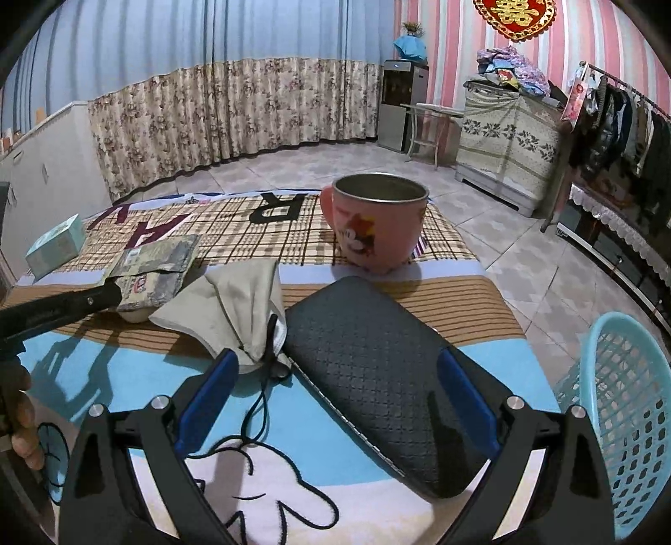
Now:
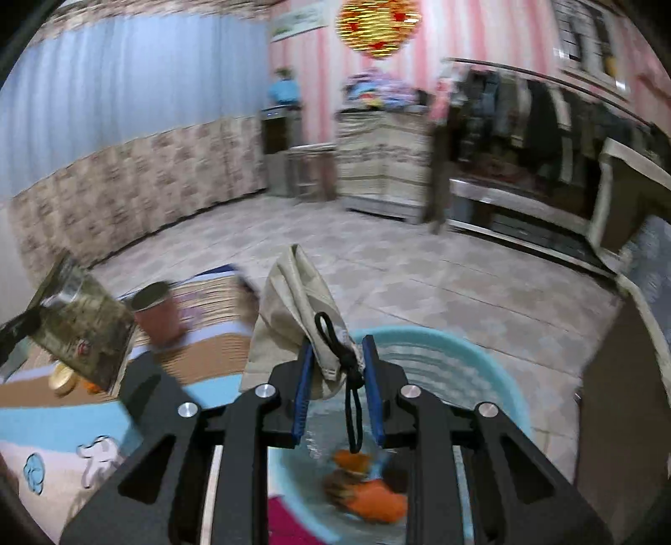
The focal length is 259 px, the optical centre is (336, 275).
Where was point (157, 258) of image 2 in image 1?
[251, 180]
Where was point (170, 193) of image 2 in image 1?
[275, 119]
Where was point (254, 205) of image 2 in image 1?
[363, 151]
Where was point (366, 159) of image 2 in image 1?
[493, 136]
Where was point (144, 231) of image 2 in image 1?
[241, 151]
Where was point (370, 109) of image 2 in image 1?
[506, 87]
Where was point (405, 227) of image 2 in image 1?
[516, 216]
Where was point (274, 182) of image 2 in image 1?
[387, 133]
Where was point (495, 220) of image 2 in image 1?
[597, 238]
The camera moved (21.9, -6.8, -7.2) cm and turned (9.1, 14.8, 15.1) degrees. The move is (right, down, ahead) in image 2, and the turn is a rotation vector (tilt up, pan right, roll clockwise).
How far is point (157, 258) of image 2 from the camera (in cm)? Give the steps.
Match in image 1: (251, 180)
Lens distortion: too large to triangulate
Depth by eye ≈ 161.4 cm
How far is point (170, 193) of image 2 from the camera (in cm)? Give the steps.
Match in image 1: (275, 119)
Lens distortion: too large to triangulate
Depth by eye ≈ 205.6 cm
